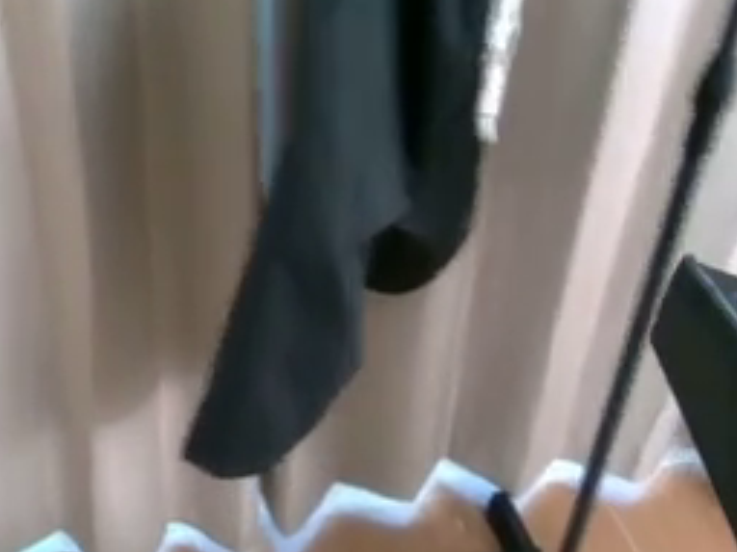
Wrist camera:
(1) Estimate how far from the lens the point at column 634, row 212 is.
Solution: Approx. 1.33 metres
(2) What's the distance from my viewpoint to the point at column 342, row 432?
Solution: Approx. 1.44 metres
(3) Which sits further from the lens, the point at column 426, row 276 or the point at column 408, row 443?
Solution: The point at column 408, row 443
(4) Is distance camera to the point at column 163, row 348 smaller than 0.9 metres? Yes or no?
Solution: No
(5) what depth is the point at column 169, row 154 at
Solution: Approx. 1.04 metres
